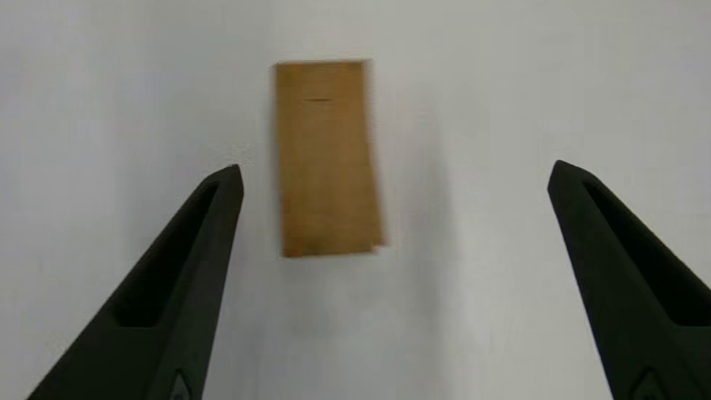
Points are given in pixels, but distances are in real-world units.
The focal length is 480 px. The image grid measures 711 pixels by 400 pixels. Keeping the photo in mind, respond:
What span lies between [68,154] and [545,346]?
8.70 inches

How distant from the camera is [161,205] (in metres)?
0.197

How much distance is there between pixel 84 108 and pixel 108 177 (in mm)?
31

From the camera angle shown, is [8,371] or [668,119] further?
[668,119]

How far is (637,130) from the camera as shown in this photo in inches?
8.67

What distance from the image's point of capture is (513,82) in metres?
0.216

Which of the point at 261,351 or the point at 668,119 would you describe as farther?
the point at 668,119

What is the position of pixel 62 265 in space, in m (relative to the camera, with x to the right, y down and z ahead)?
(-0.121, 0.027, 0.192)

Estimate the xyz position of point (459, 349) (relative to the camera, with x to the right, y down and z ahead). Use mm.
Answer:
(45, 65, 207)

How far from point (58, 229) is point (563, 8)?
9.57 inches

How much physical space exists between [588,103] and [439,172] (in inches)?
3.07

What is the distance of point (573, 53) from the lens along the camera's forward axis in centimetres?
21.9

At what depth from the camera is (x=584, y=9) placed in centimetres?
22.1

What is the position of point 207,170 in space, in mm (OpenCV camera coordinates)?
(-63, -12, 199)

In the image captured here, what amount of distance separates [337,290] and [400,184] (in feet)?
0.175

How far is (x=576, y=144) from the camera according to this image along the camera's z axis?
21.7cm

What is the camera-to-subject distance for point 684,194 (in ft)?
0.724

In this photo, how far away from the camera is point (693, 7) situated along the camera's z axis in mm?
226

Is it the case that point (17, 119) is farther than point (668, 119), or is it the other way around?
point (668, 119)

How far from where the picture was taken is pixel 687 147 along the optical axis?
8.74 inches
